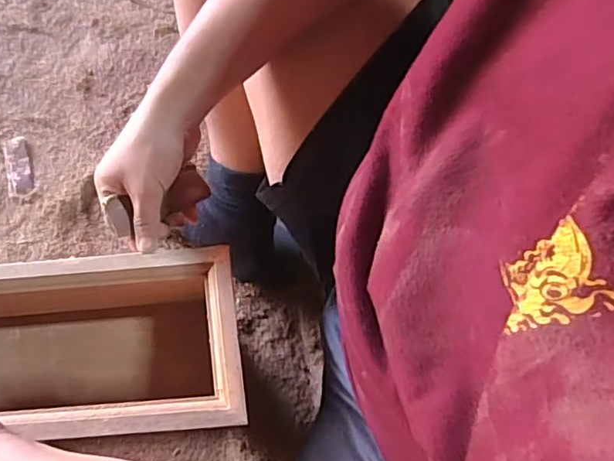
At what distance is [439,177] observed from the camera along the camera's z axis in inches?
11.26

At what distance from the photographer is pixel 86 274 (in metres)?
0.435

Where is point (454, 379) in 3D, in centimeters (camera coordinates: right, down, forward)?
(6.4, 6.9, 27.2)

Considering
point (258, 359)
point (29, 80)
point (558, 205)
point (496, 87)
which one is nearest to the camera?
point (558, 205)

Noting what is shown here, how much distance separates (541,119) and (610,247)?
62 mm

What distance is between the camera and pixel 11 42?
803mm

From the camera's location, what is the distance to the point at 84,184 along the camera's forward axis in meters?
0.739

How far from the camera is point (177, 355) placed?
0.545 m

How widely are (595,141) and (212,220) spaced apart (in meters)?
0.469

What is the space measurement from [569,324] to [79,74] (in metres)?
0.796

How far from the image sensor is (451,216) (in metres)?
0.283

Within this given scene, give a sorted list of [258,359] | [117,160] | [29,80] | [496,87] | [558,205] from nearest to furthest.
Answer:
[558,205] → [496,87] → [117,160] → [258,359] → [29,80]

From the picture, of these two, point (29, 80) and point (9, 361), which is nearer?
point (9, 361)

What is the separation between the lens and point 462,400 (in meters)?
0.268

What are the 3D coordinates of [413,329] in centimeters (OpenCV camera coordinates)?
(4.9, 4.9, 28.6)

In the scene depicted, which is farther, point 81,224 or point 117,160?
point 81,224

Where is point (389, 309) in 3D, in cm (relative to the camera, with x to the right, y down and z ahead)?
(3.8, 4.0, 29.2)

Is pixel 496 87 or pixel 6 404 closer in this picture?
pixel 496 87

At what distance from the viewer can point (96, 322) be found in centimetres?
53.7

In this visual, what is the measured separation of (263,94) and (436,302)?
0.251 metres

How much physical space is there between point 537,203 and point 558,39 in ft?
0.203

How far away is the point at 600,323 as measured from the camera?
201mm

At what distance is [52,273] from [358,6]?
0.324 meters
